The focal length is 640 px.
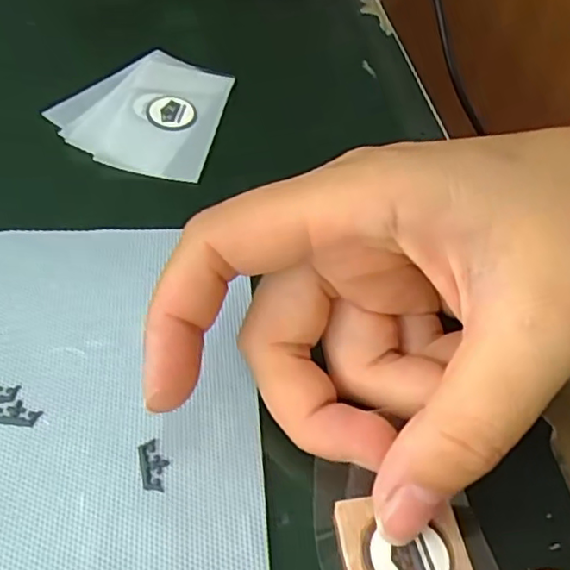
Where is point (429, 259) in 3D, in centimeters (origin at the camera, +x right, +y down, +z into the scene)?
(3.3, -0.6, 14.8)

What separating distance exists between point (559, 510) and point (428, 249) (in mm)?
80

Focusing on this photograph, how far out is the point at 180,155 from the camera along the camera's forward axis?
247 millimetres

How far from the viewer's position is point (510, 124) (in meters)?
1.28

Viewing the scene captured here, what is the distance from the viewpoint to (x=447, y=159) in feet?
0.49

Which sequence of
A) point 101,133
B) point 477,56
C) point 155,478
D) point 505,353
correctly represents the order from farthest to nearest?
point 477,56, point 101,133, point 155,478, point 505,353

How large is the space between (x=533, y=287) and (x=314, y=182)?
0.179 ft

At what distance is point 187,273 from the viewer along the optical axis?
0.501 ft

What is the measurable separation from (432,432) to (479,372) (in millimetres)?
17

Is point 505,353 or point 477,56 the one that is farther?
point 477,56

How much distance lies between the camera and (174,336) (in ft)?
0.50

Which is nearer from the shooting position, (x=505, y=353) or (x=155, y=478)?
(x=505, y=353)

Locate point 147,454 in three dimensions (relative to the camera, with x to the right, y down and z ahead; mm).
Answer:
(-36, 44, 166)

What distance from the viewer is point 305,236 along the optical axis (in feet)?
0.49

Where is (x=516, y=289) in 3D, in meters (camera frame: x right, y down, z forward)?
(0.050, 0.001, 0.140)

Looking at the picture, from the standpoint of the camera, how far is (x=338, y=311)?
17.7cm

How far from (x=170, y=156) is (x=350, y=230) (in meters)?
0.12

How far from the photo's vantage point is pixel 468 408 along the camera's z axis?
0.14 m

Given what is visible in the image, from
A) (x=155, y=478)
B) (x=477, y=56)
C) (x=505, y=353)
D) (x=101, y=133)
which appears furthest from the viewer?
(x=477, y=56)

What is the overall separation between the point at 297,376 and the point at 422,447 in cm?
3.8

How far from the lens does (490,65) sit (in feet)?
3.87

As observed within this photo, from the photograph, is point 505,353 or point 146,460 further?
point 146,460

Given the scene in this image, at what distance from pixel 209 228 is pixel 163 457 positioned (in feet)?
0.20
